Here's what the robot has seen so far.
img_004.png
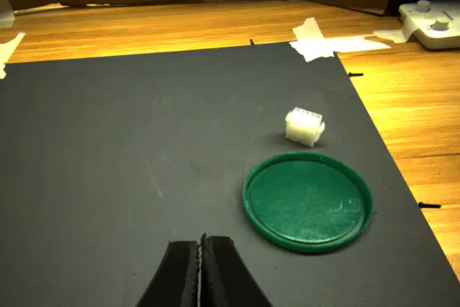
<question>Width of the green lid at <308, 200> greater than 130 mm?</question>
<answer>no</answer>
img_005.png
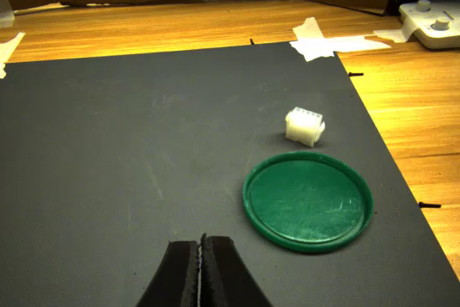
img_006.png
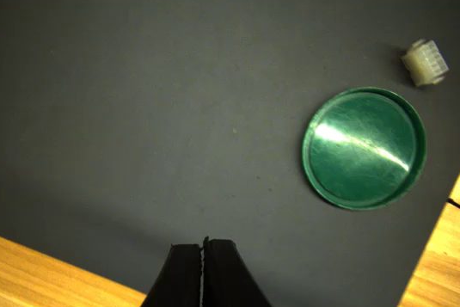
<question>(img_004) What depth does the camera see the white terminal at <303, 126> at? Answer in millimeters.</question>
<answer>369 mm</answer>
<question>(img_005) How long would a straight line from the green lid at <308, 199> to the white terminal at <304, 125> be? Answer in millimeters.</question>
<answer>63 mm</answer>
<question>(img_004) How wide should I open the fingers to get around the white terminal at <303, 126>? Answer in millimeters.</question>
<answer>27 mm</answer>
